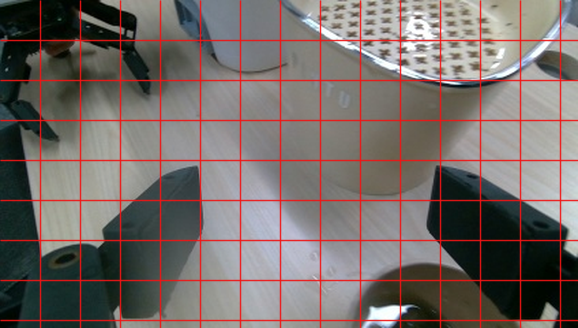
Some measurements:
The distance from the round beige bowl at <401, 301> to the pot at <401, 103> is 10.7 cm.
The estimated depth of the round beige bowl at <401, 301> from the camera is 16.3 cm.
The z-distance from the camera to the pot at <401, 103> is 14.3 cm.
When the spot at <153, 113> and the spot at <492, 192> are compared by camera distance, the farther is the spot at <153, 113>.
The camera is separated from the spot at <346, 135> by 18.8 cm.
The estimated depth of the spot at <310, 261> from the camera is 21.3 cm.
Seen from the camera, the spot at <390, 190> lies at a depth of 23.3 cm.
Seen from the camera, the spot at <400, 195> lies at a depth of 24.0 cm.
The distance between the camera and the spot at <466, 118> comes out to 15.6 cm.
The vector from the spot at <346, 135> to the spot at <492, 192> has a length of 11.6 cm.
